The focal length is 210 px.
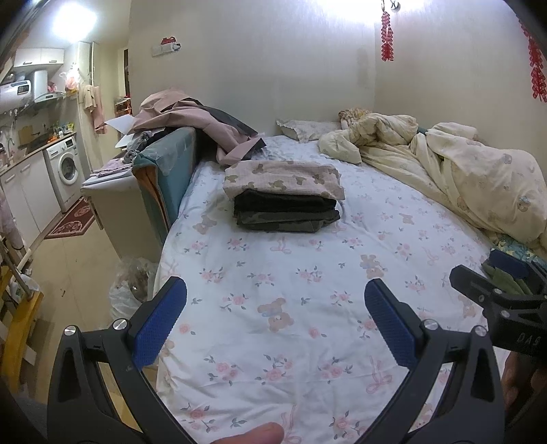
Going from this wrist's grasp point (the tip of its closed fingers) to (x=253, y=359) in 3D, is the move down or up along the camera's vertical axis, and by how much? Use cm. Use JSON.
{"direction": "down", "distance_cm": 16.5}

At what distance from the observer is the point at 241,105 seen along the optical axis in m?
1.428

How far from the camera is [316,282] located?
384 mm

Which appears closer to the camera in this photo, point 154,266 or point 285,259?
point 285,259

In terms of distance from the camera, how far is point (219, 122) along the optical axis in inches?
35.67

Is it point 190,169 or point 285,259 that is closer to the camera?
point 285,259

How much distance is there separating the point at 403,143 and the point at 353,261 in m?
0.884

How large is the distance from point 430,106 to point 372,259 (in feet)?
4.232

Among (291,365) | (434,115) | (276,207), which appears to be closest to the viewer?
(291,365)

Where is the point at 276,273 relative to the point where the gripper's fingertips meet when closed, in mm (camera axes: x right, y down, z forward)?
(4, 72, 273)

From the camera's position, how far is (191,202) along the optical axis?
60.0cm

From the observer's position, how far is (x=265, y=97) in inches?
56.28

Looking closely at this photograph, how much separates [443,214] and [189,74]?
1753 millimetres

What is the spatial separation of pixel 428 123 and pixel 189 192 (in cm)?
149.4

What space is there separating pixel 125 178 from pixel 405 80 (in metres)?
1.828

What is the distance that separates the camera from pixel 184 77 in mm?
1200

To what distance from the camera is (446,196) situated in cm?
61.5

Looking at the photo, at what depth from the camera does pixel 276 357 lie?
0.843 feet

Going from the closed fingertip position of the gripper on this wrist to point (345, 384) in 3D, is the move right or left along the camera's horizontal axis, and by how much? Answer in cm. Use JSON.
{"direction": "right", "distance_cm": 10.1}

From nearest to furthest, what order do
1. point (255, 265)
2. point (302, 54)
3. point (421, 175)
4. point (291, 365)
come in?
point (291, 365) → point (255, 265) → point (421, 175) → point (302, 54)

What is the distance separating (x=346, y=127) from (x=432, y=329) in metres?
1.555

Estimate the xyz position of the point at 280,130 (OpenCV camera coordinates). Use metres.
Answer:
(0.053, -0.718, 1.595)

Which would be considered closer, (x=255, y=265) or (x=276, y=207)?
(x=255, y=265)

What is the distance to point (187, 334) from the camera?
0.897 ft

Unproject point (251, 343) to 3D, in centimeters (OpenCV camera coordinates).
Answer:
(-3.5, 18.7, 27.4)

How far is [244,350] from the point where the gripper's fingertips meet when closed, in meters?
0.211

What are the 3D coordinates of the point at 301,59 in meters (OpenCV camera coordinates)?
(0.211, -1.266, 1.299)
